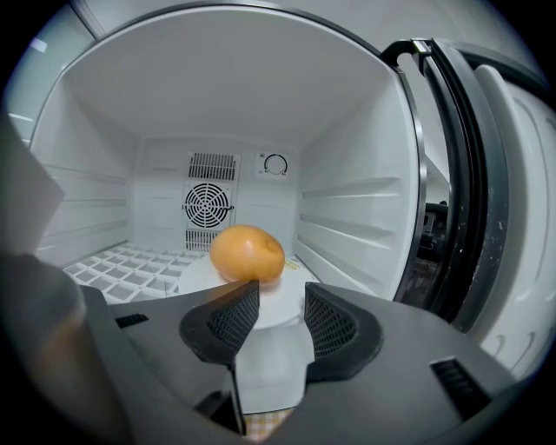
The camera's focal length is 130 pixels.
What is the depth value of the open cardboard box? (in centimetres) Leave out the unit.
no open cardboard box in this image

Does the photo show a round orange food?
yep

ok so the spot at pixel 166,189 and the spot at pixel 254,270, which one is further away from the camera in this shot
spot at pixel 166,189

